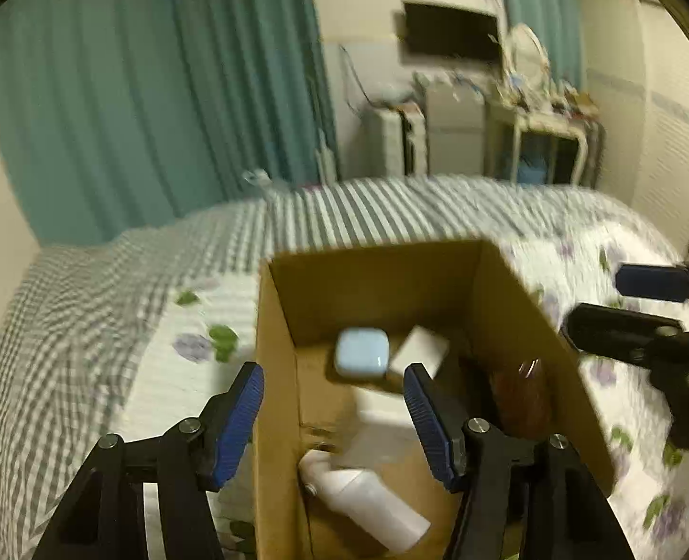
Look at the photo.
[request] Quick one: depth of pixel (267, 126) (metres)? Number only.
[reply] 1.84
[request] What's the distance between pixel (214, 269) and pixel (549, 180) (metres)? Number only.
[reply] 2.74
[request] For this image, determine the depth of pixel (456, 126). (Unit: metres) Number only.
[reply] 1.56
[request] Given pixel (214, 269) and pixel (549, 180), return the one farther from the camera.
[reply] pixel (549, 180)
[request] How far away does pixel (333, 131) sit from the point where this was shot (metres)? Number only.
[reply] 1.91
